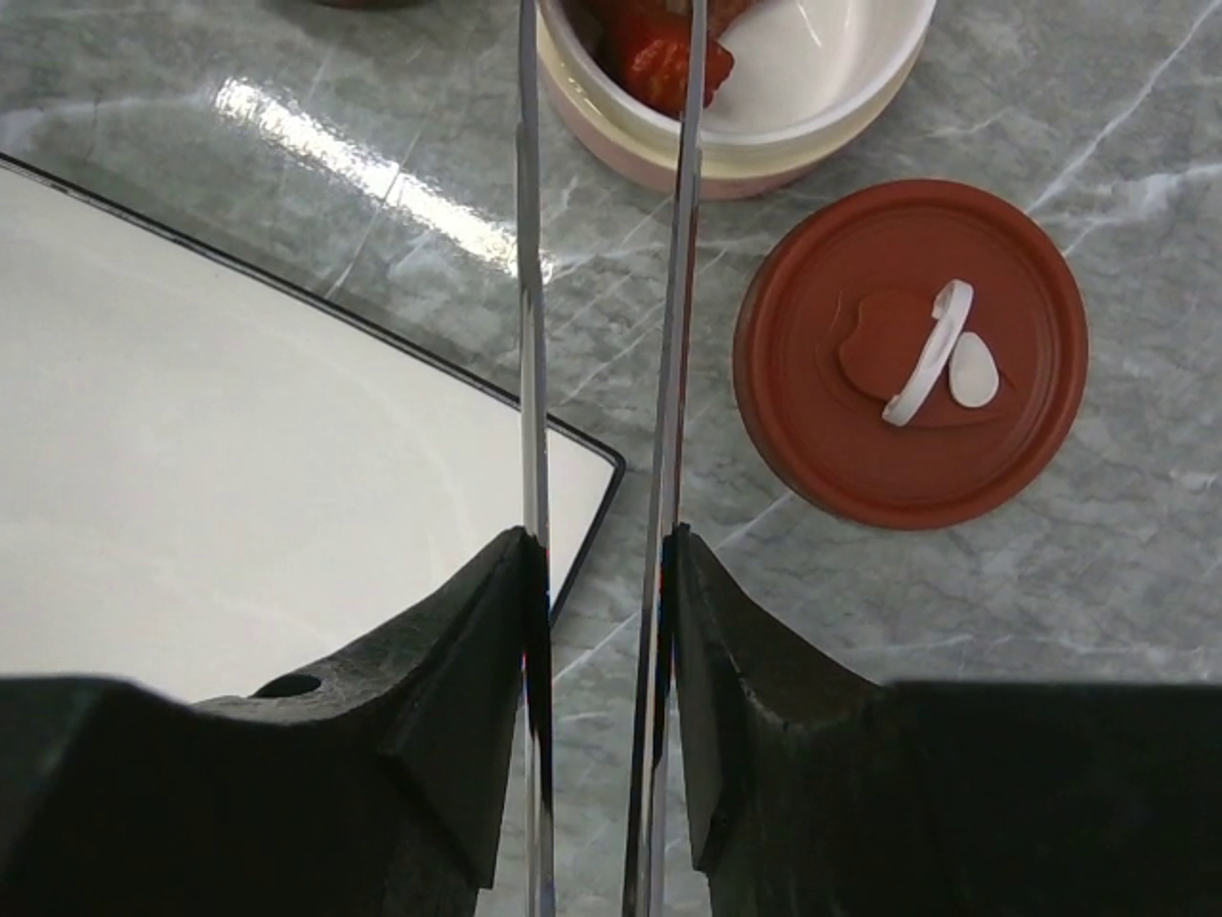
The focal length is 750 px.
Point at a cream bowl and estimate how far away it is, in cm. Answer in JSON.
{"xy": [821, 65], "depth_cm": 23.5}
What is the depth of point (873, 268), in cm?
24.2
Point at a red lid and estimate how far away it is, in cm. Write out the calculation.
Pixel: (837, 310)
Edge pixels: (746, 298), (1078, 408)
Apparent span = √((1078 - 746)² + (408 - 298)²) = 350 px
Actual span ≈ 11.5 cm
Distance from the camera = focal length · actual span / apparent span = 750 · 11.5 / 350 = 24.6 cm
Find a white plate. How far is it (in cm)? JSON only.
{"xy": [239, 476], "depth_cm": 24.6}
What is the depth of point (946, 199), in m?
0.238
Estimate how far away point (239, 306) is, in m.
0.237
